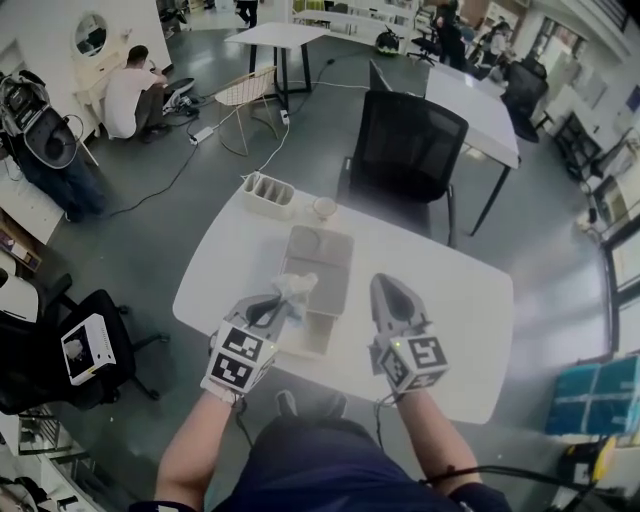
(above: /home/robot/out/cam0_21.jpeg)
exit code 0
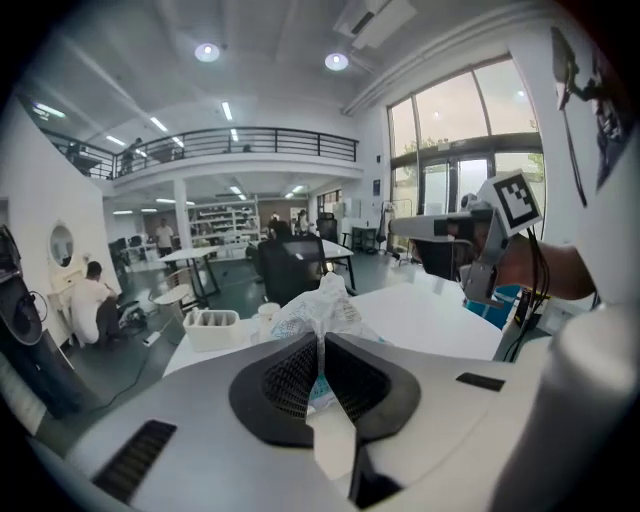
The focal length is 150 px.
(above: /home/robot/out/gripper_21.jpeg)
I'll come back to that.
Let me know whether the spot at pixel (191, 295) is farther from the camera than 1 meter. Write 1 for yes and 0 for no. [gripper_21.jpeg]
1

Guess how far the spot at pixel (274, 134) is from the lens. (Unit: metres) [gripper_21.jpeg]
The distance from the camera to the spot at pixel (274, 134) comes out to 3.4 meters.

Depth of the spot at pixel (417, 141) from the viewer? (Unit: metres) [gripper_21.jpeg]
The distance from the camera to the spot at pixel (417, 141) comes out to 2.7 meters.

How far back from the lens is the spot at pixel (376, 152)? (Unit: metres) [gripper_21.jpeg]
The photo places the spot at pixel (376, 152) at a depth of 3.7 meters.

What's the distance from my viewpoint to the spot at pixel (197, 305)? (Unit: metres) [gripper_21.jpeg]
From the lens, the spot at pixel (197, 305) is about 1.9 meters away.

